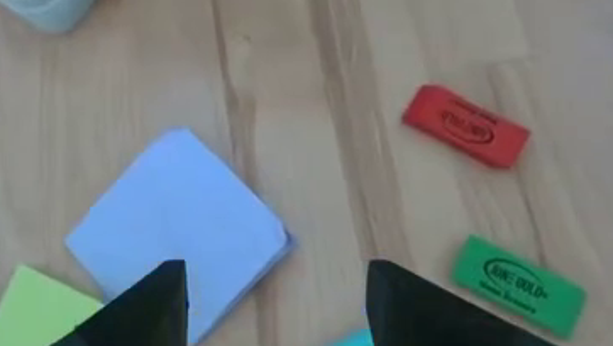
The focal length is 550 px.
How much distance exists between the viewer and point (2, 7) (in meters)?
0.28

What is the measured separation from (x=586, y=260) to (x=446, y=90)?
88 millimetres

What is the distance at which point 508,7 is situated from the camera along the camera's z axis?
272mm

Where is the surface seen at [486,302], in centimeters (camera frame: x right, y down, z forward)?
(7.0, 5.1, 22.6)

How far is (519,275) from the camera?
225mm

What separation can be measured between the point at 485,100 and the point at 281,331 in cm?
13.5

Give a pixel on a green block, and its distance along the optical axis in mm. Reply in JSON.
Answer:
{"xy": [517, 284], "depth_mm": 223}

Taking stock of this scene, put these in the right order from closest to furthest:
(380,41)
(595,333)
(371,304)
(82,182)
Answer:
(371,304), (595,333), (82,182), (380,41)

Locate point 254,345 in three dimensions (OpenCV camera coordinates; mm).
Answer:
(-22, 70, 222)

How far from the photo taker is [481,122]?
24.6 centimetres

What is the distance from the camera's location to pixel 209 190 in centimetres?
22.9

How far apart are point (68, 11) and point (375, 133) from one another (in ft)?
0.54

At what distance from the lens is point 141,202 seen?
0.23 m

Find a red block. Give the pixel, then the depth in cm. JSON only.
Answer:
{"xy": [464, 124], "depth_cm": 24.6}

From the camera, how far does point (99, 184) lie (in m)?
0.25

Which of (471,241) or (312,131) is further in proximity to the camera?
(312,131)

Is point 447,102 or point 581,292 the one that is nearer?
point 581,292

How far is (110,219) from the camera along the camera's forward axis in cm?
23.3

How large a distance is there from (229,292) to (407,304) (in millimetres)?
141
